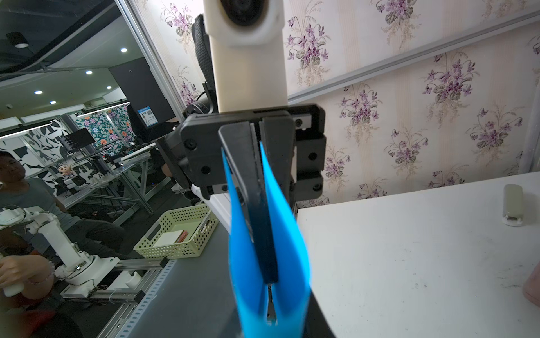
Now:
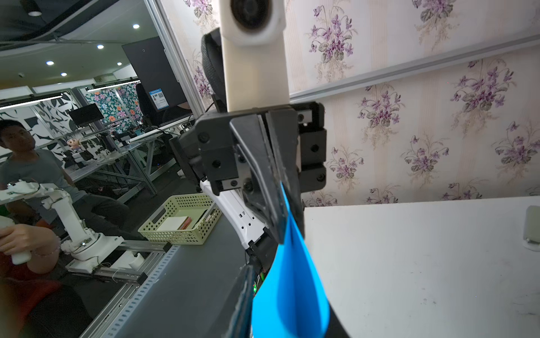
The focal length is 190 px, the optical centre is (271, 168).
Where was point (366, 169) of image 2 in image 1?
[353, 166]
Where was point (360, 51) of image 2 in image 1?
[334, 55]
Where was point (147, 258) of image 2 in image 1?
[144, 276]
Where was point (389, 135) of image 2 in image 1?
[370, 131]
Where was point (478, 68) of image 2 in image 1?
[443, 62]
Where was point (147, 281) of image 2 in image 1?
[144, 298]
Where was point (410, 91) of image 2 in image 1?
[385, 88]
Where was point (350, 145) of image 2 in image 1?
[336, 144]
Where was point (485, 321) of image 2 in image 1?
[473, 298]
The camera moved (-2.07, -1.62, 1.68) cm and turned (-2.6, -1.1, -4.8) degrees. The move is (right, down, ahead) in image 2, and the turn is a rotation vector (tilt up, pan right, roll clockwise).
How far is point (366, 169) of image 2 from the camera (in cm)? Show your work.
Match in image 1: (353, 166)
Lens distortion: small
Without the rotation = (353, 166) rotated by (2.6, 1.1, 4.8) degrees = (358, 164)
Disparity in x = 358 - 366 = -8 px, too small to triangulate
Estimated depth ~ 65.6 cm
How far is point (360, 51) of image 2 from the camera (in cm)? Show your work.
Match in image 1: (334, 55)
Lens distortion: small, but non-square pixels can throw off triangulation
Estimated depth ~ 50.3 cm
